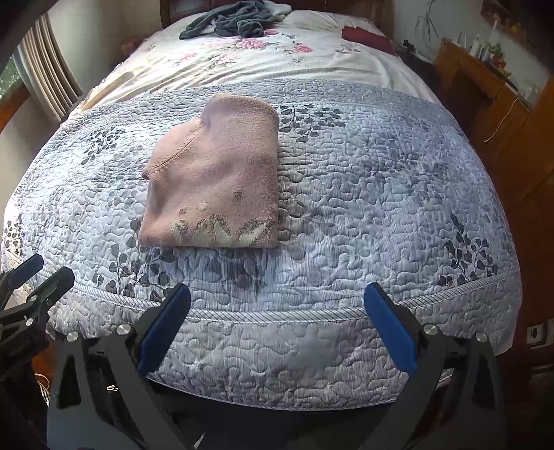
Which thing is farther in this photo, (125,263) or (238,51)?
(238,51)

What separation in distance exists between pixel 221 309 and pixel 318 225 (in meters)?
0.192

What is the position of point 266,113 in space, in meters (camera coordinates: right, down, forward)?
(-0.020, -0.201, 0.337)

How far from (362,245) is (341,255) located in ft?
0.129

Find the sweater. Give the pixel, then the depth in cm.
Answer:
(215, 183), 30.6 cm

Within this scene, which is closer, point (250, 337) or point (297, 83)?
point (250, 337)

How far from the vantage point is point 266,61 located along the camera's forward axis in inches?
24.99

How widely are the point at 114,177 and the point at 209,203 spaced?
30.9 centimetres

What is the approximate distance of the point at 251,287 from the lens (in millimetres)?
298

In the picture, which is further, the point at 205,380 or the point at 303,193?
the point at 303,193

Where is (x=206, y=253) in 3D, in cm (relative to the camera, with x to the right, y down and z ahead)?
(-10.8, 4.0, 30.9)

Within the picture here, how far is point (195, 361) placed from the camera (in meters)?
0.237

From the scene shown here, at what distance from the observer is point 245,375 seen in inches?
9.16

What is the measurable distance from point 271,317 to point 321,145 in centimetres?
32.2

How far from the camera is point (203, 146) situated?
33.4cm

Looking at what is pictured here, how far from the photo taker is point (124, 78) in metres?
0.608

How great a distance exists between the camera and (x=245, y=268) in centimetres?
30.6

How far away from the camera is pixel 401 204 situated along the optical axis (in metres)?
0.333
